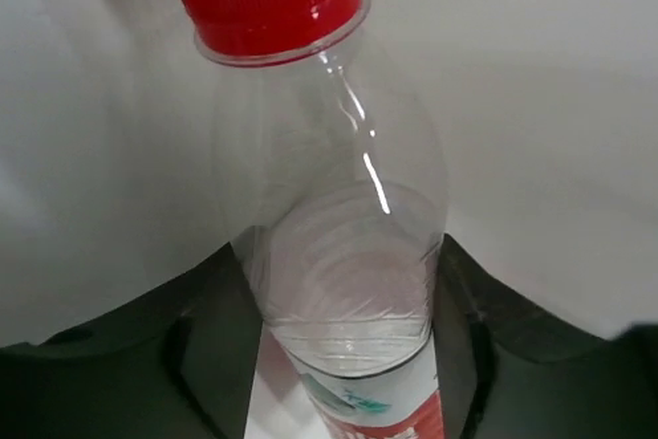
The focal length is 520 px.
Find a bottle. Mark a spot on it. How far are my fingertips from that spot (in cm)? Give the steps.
Where the fingertips would meet: pixel (348, 241), depth ≈ 14.9 cm
Bottle: pixel (330, 178), depth ≈ 12.1 cm
Ahead = object depth − fingertip depth = 12.1 − 14.9 = -2.8 cm
Right of the fingertips ≈ -0.3 cm
Down from the fingertips ≈ -1.8 cm
Straight-line distance = √(ahead² + right² + down²) = √((-2.8)² + (-0.3)² + (-1.8)²) = 3.3 cm
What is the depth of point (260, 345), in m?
0.191
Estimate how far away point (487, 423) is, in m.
0.068
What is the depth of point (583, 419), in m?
0.045
